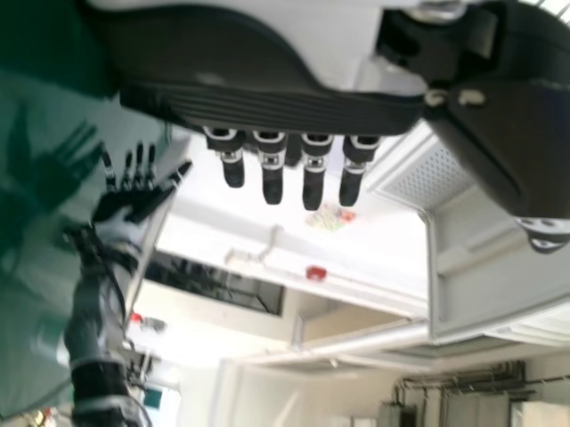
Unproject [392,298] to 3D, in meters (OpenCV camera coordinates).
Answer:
(0.430, 0.403, 1.437)

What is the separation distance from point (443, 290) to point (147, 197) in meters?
0.757

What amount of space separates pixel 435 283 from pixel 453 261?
0.275ft

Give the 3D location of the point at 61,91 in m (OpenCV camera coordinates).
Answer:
(-0.202, -0.101, 0.254)

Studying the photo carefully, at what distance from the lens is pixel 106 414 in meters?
0.239

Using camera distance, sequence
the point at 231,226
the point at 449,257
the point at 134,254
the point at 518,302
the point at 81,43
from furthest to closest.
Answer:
1. the point at 231,226
2. the point at 449,257
3. the point at 518,302
4. the point at 134,254
5. the point at 81,43

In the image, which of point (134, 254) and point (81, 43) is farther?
point (134, 254)

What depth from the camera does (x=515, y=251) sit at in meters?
0.664

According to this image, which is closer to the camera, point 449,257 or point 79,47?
point 79,47

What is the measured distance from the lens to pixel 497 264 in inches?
27.67

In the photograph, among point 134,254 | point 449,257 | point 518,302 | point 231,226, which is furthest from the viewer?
point 231,226

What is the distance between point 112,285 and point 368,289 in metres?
1.226

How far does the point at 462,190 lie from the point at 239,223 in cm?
78.5

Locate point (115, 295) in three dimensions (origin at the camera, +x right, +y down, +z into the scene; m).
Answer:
(-0.179, 0.092, 0.317)

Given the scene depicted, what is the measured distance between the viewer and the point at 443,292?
2.760 ft

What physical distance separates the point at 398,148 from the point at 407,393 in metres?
3.419

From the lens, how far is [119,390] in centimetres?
26.2

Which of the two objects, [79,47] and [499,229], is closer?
[79,47]

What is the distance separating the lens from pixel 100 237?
0.354 metres

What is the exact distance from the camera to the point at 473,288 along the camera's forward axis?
0.749m

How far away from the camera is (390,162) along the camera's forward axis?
32.67 inches

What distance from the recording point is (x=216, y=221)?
50.45 inches

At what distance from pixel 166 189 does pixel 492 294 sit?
694mm
